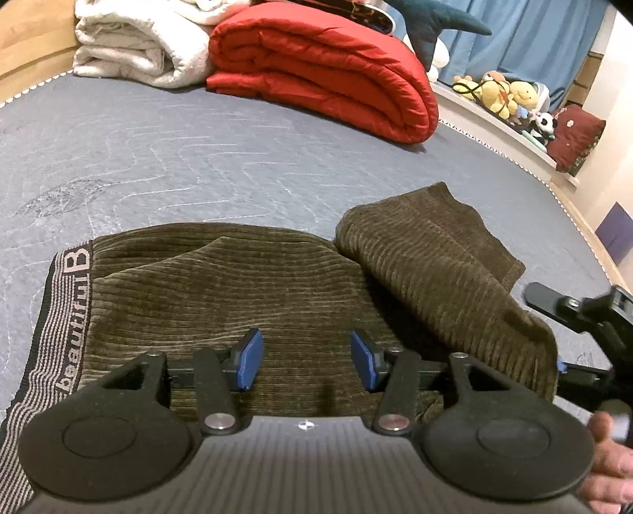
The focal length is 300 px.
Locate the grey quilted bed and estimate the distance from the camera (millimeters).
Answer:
[198,150], 415 millimeters

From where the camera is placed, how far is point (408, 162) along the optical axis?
2.008 feet

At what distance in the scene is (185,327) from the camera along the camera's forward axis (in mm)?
207

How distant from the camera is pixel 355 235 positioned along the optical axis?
272 millimetres

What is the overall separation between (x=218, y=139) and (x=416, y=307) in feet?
1.373

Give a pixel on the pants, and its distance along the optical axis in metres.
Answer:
(245, 285), 0.244 metres

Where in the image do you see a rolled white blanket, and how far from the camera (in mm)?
[139, 44], 524 mm

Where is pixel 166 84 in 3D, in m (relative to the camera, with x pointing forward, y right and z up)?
(0.578, -0.363, 0.455)

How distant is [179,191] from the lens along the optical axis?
33.7cm

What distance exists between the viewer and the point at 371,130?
66.3cm

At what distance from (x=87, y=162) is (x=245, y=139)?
0.900ft

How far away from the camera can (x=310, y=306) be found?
9.77 inches

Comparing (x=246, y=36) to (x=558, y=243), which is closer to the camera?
(x=246, y=36)

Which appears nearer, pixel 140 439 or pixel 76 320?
pixel 140 439

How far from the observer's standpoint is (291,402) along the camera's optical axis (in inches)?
7.67

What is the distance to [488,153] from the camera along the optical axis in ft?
3.300

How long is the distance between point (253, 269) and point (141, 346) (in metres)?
0.114

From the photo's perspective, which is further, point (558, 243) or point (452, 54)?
point (452, 54)

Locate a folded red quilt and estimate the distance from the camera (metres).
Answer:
(325, 75), 0.574 metres

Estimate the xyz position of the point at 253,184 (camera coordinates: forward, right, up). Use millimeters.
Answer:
(387, -77, 109)

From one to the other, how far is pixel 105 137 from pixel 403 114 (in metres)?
0.625
